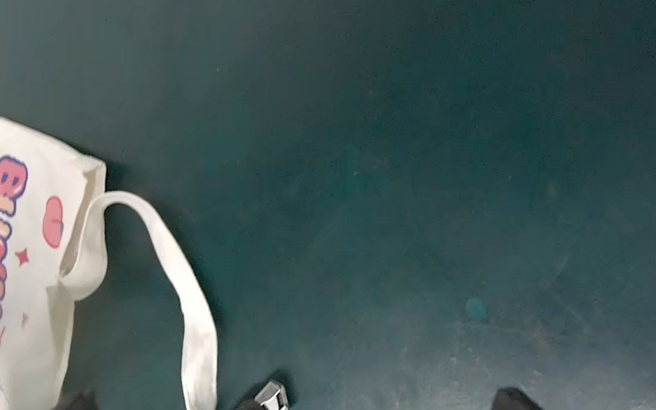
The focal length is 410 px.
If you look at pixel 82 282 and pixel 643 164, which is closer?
pixel 643 164

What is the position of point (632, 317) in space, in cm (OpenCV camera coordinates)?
(13.3, 4.6, 20.1)

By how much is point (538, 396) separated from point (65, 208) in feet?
1.110

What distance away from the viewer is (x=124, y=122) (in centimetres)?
30.9

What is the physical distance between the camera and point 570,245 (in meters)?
0.209

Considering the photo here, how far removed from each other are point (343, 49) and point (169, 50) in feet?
0.462

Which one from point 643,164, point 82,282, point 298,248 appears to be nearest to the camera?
point 643,164

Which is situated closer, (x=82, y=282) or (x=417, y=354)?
(x=417, y=354)

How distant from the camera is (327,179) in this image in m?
0.250

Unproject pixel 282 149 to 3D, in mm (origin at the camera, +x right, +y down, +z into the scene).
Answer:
(-31, -34, 261)

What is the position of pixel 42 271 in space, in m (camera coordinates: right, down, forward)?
(-0.244, 0.053, 0.320)

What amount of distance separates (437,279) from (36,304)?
0.325 meters

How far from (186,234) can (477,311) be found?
7.50 inches

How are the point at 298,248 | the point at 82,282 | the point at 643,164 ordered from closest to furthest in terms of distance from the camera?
the point at 643,164 → the point at 298,248 → the point at 82,282

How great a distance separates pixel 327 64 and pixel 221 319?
0.561 feet

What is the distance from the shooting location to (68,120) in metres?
0.332

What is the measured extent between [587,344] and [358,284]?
108 mm

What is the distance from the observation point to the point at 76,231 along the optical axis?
0.302m

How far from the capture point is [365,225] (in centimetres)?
24.1

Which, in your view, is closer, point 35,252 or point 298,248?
point 298,248

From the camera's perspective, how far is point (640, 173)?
20.2 centimetres

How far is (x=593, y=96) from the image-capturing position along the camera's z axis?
0.208m

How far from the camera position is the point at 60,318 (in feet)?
1.049
